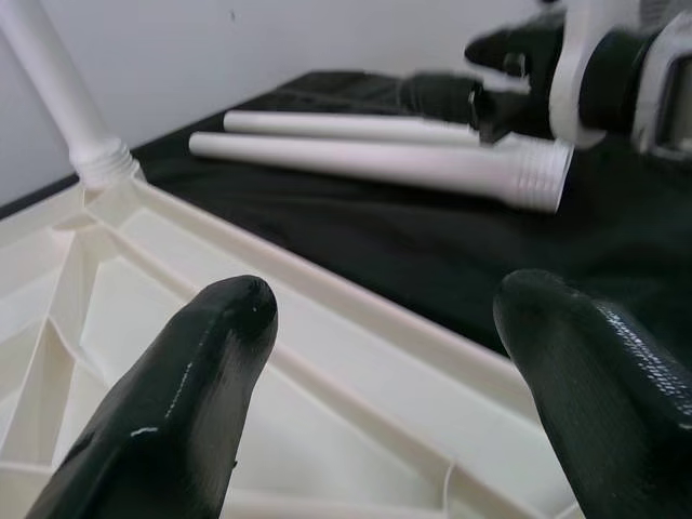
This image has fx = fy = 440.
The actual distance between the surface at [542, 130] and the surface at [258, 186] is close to 0.237 meters.
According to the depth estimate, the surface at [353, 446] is 0.186 meters from the camera.
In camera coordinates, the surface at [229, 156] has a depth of 0.440 meters.
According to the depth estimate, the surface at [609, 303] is 0.074 meters from the camera.
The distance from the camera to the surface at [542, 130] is 0.255 meters.
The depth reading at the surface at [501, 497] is 0.155 meters.
